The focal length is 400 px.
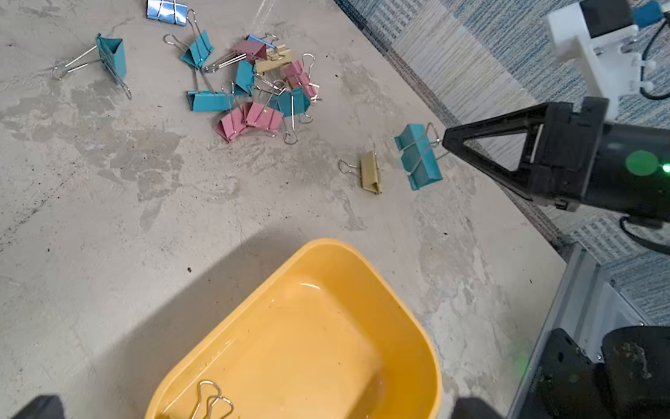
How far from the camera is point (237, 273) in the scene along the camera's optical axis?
14.90 inches

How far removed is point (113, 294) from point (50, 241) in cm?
6.5

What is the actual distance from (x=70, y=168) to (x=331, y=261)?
0.25 metres

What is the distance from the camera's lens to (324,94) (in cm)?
58.6

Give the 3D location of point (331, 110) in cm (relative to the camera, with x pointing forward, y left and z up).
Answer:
(57.8, 0.9, 13.4)

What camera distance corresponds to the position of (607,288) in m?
0.73

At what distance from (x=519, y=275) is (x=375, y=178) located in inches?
9.93

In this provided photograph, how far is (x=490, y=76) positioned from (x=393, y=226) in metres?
0.33

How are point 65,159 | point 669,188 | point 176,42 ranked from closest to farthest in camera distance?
point 669,188, point 65,159, point 176,42

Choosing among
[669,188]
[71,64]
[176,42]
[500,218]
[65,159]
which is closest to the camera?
[669,188]

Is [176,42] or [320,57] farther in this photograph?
[320,57]

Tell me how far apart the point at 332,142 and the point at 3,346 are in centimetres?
41.0

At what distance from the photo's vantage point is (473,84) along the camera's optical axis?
719 millimetres

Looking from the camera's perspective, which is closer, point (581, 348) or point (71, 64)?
point (71, 64)

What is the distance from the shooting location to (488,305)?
55.6 centimetres

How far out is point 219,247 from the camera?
1.243ft

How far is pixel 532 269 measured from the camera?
2.133 ft

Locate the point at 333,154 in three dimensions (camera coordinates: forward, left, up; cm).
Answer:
(53.6, 0.7, 6.9)

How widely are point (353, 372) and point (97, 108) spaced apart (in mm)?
350

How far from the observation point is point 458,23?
693 millimetres

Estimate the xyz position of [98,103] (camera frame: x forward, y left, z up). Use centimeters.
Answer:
(37.2, 24.1, 10.1)

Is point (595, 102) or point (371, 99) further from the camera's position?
point (371, 99)

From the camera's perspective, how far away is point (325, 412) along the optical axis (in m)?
0.37
